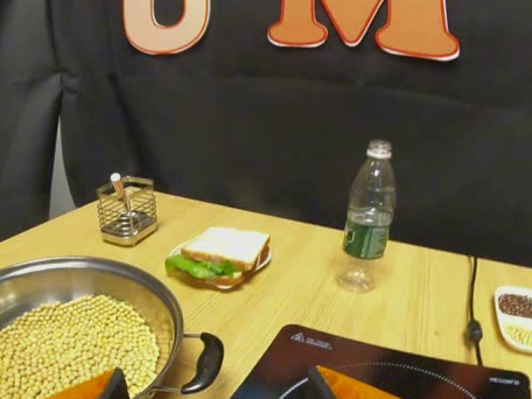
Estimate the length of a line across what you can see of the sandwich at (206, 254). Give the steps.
Real size ≈ 11.7 cm
Opposite edges: (177, 251), (261, 261)
Size in pixels = √((261 − 177)² + (261 − 251)²) = 85 px
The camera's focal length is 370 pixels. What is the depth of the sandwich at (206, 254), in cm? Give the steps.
Depth = focal length × real size / size in pixels = 370 × 11.7 / 85 = 50.9 cm
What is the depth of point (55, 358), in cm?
33.5
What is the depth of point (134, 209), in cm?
64.9
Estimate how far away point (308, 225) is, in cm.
70.1
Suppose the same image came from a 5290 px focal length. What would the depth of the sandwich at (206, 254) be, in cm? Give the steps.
Depth = focal length × real size / size in pixels = 5290 × 11.7 / 85 = 728.2 cm
